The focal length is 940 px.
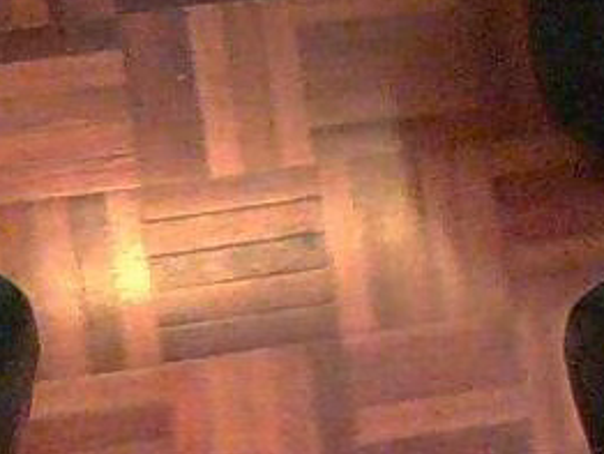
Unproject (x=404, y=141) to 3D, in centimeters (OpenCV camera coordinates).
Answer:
(7.2, -6.0, 68.2)

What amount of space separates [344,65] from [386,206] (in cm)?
10.7

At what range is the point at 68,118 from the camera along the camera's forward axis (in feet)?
2.151

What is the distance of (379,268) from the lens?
26.15 inches

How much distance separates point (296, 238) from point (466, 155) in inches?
5.45

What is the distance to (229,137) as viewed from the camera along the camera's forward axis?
66.7cm

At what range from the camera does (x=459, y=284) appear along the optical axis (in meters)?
0.669

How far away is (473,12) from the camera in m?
0.702

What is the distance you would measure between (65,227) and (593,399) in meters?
0.578

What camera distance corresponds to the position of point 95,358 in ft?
2.073

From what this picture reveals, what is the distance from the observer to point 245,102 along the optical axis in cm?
67.3

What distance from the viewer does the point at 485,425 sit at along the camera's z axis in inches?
25.72

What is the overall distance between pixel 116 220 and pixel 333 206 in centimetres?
15.3

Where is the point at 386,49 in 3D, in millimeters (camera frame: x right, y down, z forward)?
(60, -128, 692)

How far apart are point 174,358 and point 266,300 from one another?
0.075 m

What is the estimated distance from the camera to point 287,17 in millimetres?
686

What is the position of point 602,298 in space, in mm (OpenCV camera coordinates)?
(32, 8, 101)

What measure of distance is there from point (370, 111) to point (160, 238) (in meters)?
0.176
